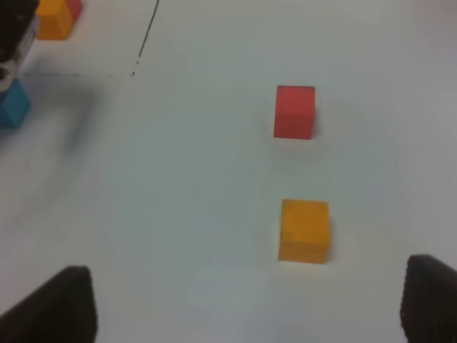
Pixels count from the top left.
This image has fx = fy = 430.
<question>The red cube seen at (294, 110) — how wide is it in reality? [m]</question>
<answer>0.04 metres</answer>
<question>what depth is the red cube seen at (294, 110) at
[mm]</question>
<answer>439 millimetres</answer>
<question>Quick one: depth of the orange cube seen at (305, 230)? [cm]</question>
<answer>36 centimetres</answer>
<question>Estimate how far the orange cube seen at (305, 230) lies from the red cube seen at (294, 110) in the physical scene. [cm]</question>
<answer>14 centimetres</answer>
